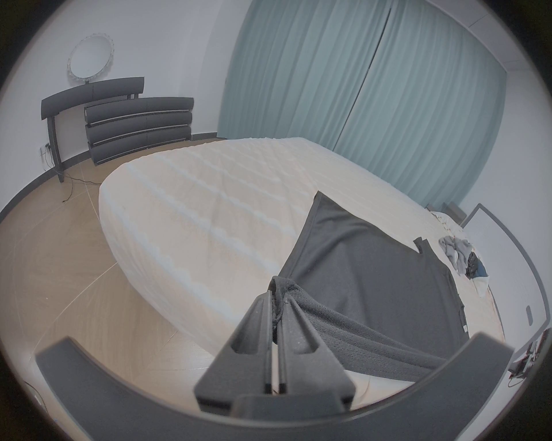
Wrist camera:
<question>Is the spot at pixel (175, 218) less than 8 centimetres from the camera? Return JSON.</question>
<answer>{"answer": false}</answer>
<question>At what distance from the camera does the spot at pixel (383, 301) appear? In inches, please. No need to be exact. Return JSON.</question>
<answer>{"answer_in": 7}</answer>
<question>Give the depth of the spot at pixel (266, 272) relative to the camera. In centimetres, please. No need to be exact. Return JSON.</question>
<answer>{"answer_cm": 18}</answer>
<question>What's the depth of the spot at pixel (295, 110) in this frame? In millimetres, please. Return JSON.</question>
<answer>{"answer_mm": 1427}</answer>
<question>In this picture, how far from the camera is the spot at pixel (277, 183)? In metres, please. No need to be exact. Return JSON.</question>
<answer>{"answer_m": 0.37}</answer>
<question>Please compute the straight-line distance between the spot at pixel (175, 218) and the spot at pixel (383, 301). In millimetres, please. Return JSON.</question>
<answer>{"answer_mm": 337}</answer>
